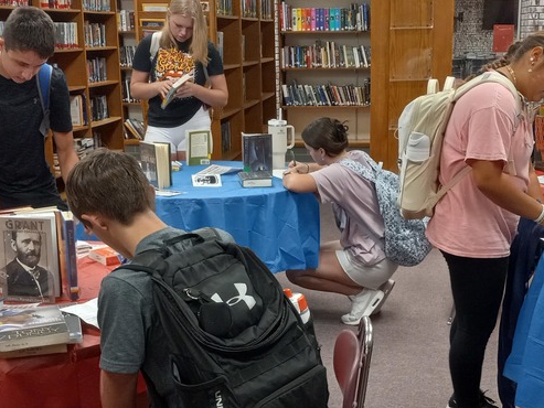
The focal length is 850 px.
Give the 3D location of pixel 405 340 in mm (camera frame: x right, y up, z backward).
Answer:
(683, -697, -4269)

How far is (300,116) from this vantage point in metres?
10.1

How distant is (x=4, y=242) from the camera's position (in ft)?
7.84

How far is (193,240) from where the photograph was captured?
180 cm

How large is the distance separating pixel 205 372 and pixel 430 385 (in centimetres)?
226

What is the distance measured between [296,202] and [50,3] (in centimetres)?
460

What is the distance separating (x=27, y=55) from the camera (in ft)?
11.1

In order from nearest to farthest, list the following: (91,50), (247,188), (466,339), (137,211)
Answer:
(137,211) → (466,339) → (247,188) → (91,50)

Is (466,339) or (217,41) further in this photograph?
(217,41)

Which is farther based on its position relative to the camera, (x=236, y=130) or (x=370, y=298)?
(x=236, y=130)

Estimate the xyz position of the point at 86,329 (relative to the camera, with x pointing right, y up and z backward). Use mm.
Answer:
(-462, -314, -2123)

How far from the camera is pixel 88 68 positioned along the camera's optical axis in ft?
28.9

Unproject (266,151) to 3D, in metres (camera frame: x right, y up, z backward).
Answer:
(-0.03, 0.26, -4.35)

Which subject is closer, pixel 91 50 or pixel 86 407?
pixel 86 407

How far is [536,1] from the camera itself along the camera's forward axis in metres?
9.17

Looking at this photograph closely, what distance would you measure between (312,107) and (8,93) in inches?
259

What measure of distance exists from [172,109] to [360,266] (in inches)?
57.7

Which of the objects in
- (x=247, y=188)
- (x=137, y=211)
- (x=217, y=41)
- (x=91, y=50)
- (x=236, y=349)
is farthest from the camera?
(x=91, y=50)

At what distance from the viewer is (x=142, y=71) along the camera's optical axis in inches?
197

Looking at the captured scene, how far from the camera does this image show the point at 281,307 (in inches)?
69.5

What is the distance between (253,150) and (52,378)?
8.20 ft

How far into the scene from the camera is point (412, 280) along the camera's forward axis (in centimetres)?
542

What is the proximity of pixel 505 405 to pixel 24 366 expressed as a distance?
1.87 metres
